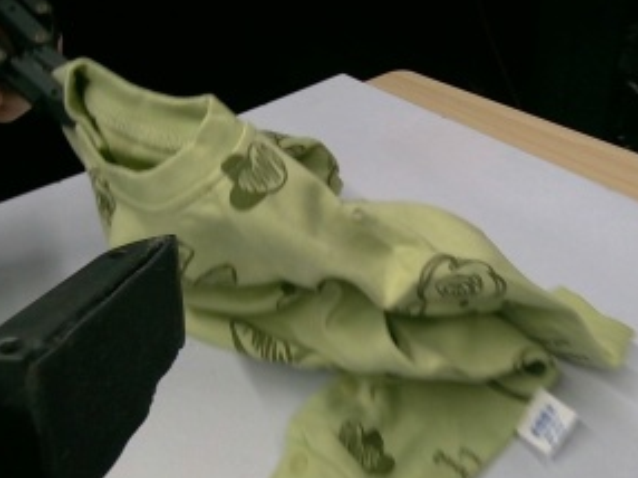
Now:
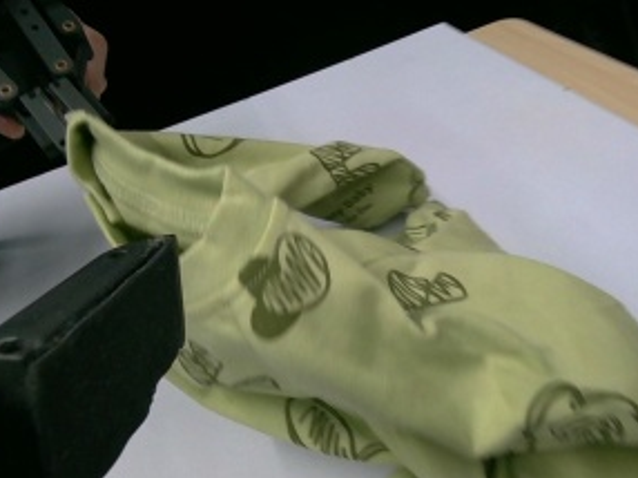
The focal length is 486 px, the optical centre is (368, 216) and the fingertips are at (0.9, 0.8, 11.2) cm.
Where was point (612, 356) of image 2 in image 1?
[476, 246]
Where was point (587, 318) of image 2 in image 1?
[460, 230]
